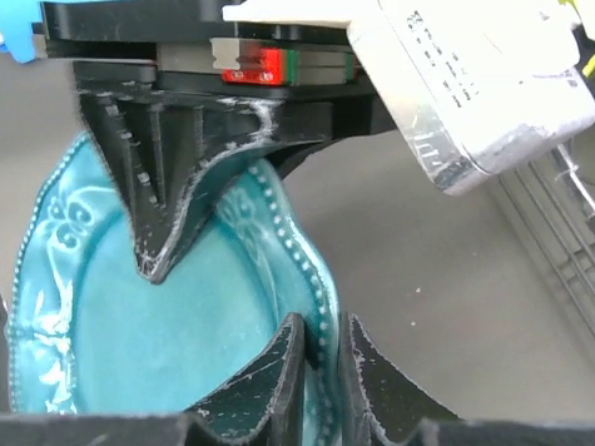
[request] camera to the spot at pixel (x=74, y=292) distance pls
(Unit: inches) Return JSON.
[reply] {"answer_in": 9.7}
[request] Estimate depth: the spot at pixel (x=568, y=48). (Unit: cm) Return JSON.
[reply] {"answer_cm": 8.7}
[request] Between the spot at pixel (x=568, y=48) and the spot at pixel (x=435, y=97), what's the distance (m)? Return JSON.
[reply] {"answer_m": 0.025}
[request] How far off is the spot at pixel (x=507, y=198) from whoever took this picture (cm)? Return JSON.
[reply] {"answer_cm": 32.2}
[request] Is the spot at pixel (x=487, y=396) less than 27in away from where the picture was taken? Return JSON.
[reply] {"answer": true}
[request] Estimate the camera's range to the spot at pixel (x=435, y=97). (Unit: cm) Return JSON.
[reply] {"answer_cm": 9.3}
